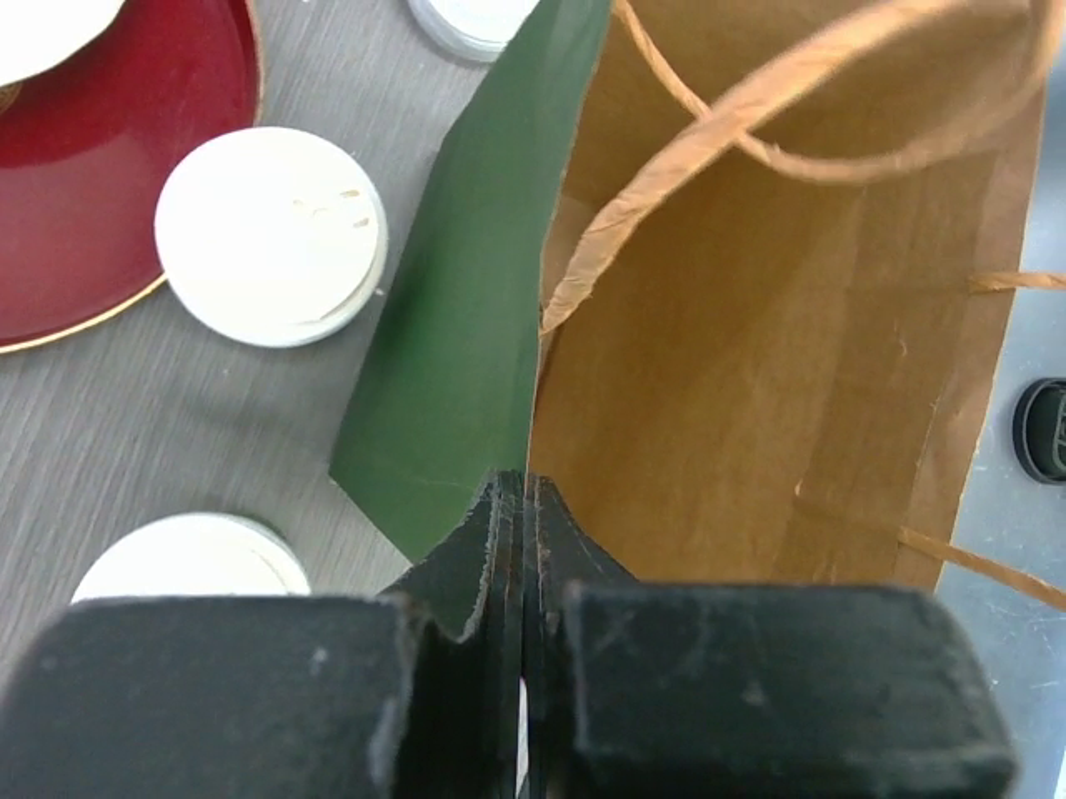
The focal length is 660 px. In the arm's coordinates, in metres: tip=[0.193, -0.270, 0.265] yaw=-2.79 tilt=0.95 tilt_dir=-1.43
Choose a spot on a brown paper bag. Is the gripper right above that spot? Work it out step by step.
Brown paper bag: pixel (838, 370)
Where the gripper would land: (407, 453)
Gap right in the image ~ 0.127 m
Gap up in the image ~ 0.033 m
Image right, in the arm's axes = (cos(yaw), sin(yaw)) = (cos(-2.79), sin(-2.79)) = (-0.939, -0.344)
Image up, in the arm's axes = (-sin(yaw), cos(yaw)) = (0.344, -0.939)
Move = gap right * image right + gap up * image up = 0.127 * (-0.939, -0.344) + 0.033 * (0.344, -0.939) = (-0.108, -0.075) m
New position = tip + move = (0.193, -0.270) + (-0.108, -0.075) = (0.085, -0.345) m
Distance to move = sqrt((-0.108)**2 + (-0.075)**2) = 0.131 m
Lined up (within 0.02 m)? 0.131 >= 0.02, so no
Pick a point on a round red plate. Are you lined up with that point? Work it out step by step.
Round red plate: pixel (97, 129)
Where the gripper would land: (407, 453)
Gap right in the image ~ -0.163 m
Gap up in the image ~ 0.172 m
Image right, in the arm's axes = (cos(yaw), sin(yaw)) = (cos(-2.79), sin(-2.79)) = (-0.939, -0.344)
Image up, in the arm's axes = (-sin(yaw), cos(yaw)) = (0.344, -0.939)
Move = gap right * image right + gap up * image up = -0.163 * (-0.939, -0.344) + 0.172 * (0.344, -0.939) = (0.212, -0.105) m
New position = tip + move = (0.193, -0.270) + (0.212, -0.105) = (0.405, -0.375) m
Distance to move = sqrt(0.212**2 + (-0.105)**2) = 0.237 m
Lined up (within 0.02 m)? 0.237 >= 0.02, so no
